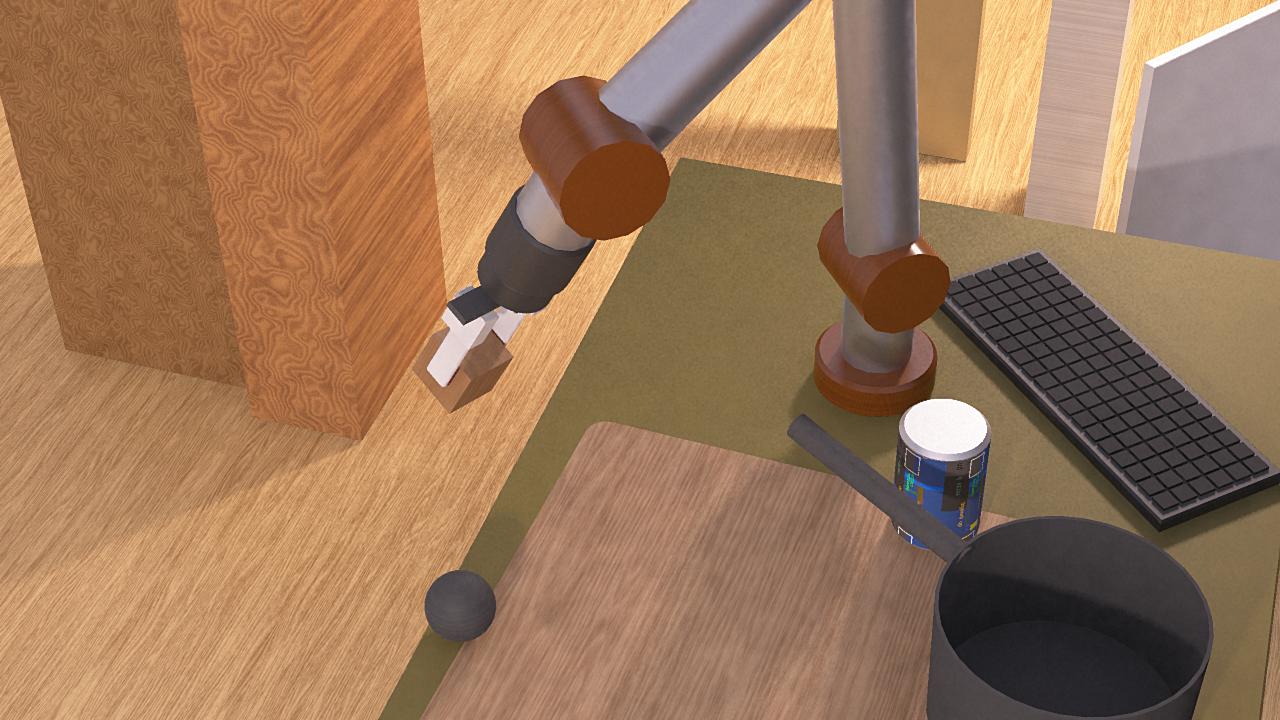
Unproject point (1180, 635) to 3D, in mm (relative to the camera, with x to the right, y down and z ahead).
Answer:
(407, 207, 1540)

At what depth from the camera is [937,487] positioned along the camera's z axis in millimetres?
1642

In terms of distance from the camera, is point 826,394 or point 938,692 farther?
point 826,394

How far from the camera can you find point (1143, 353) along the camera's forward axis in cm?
185.9

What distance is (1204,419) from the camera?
179.2cm

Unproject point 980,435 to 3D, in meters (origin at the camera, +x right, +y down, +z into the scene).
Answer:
(0.273, 0.060, 1.638)

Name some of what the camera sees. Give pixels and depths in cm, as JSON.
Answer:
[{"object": "ball", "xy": [460, 606], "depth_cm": 158.8}, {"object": "can", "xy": [943, 464], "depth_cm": 162.5}]

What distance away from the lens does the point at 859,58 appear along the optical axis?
1597 mm

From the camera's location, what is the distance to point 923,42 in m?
3.233

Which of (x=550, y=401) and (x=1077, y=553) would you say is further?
(x=550, y=401)

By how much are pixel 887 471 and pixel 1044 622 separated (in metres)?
0.210

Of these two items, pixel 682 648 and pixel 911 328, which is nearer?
pixel 682 648

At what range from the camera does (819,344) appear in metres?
1.845

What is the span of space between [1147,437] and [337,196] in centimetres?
120.7

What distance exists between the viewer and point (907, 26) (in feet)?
5.204

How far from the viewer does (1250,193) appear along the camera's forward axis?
241.0cm

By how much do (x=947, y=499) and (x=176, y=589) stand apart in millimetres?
1322

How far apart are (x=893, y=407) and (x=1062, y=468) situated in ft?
0.512
